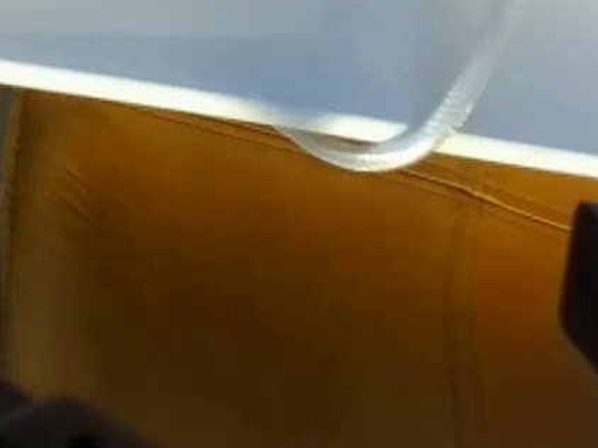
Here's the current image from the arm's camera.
(1) Any idea how far point (47, 312) is from point (336, 195)?
A: 6 in B: 3 in
Solution: A
(2) How far off is point (434, 336) from whoever took this picture?
A: 4 in B: 10 in C: 17 in D: 6 in
Solution: C
(3) At what distance from the camera does point (187, 205) appear?
A: 16 in B: 32 in C: 23 in
Solution: A
(4) Tell me the distance from the viewpoint to point (336, 195).
A: 18 in B: 5 in C: 10 in D: 3 in
Solution: A
(5) How far does the camera sit from point (178, 196)?
A: 16 in B: 36 in C: 24 in
Solution: A
